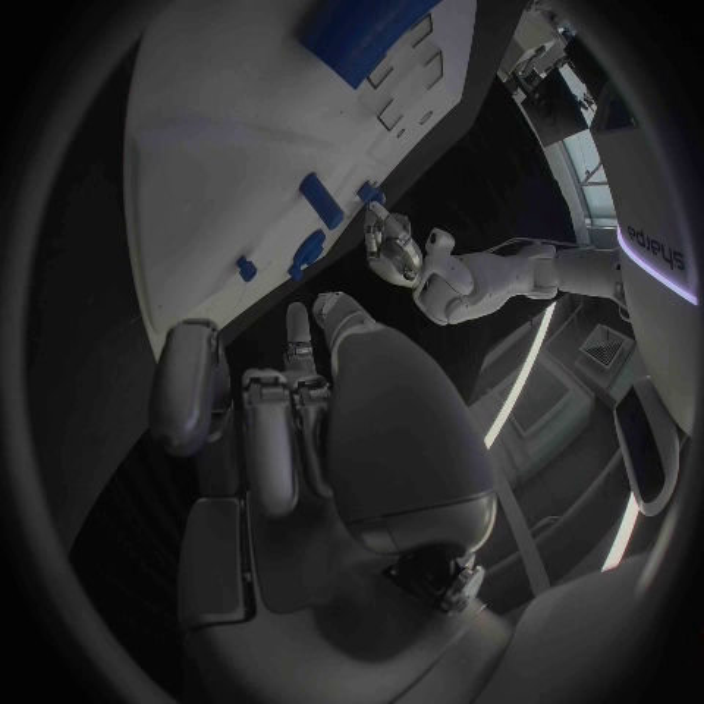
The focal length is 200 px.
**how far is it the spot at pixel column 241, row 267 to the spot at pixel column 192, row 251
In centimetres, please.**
The direct distance between the spot at pixel column 241, row 267 and the spot at pixel column 192, row 251 works out to 5.0 cm.

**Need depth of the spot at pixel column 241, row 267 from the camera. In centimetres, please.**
From the viewpoint of this photo, the spot at pixel column 241, row 267 is 13.3 cm away.

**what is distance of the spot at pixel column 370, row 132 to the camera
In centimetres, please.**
In camera coordinates, the spot at pixel column 370, row 132 has a depth of 14.8 cm.

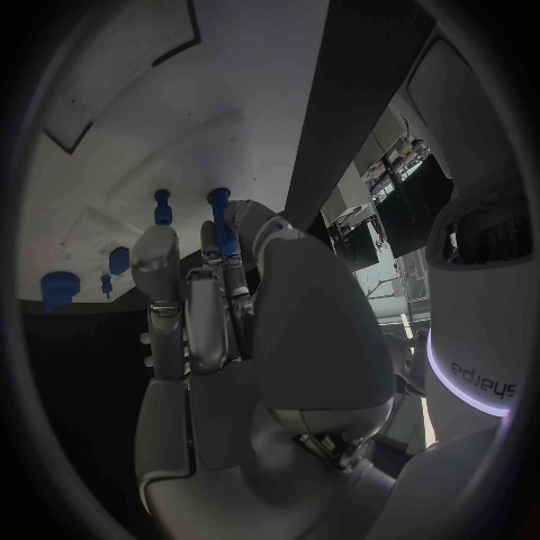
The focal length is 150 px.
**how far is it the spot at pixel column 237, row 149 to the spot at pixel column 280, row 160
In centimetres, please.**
The direct distance between the spot at pixel column 237, row 149 and the spot at pixel column 280, row 160 works out to 5.3 cm.

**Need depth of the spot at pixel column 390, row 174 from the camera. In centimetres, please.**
From the viewpoint of this photo, the spot at pixel column 390, row 174 is 71.6 cm away.

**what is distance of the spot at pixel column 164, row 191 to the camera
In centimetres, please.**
In camera coordinates, the spot at pixel column 164, row 191 has a depth of 9.3 cm.

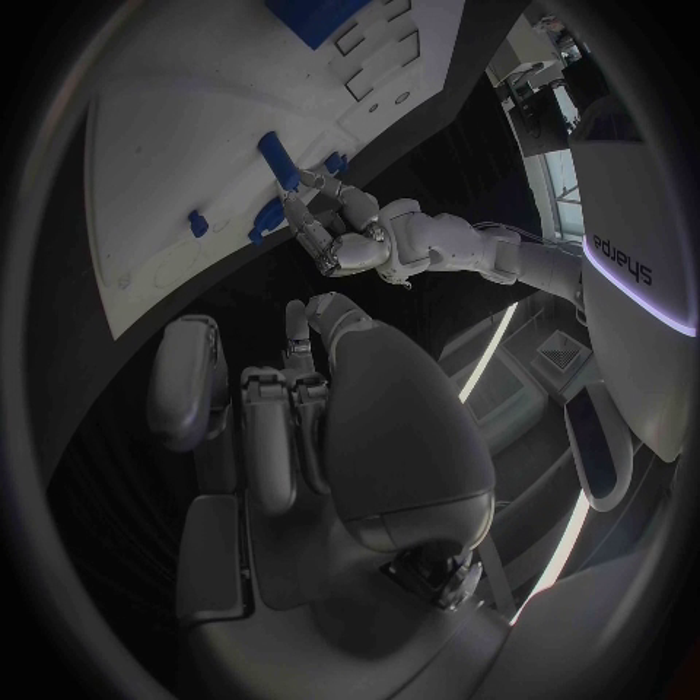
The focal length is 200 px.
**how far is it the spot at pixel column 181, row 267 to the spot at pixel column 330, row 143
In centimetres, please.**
The direct distance between the spot at pixel column 181, row 267 and the spot at pixel column 330, row 143 works out to 21.4 cm.

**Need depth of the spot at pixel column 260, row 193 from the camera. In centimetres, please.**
From the viewpoint of this photo, the spot at pixel column 260, row 193 is 18.3 cm away.

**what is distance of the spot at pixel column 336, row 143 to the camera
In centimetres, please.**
In camera coordinates, the spot at pixel column 336, row 143 has a depth of 20.4 cm.

